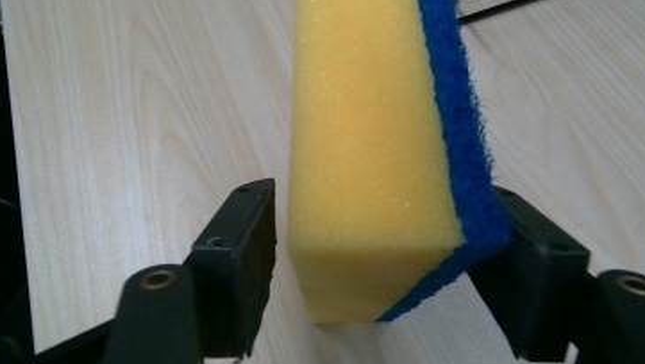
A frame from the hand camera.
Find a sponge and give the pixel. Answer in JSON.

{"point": [368, 143]}

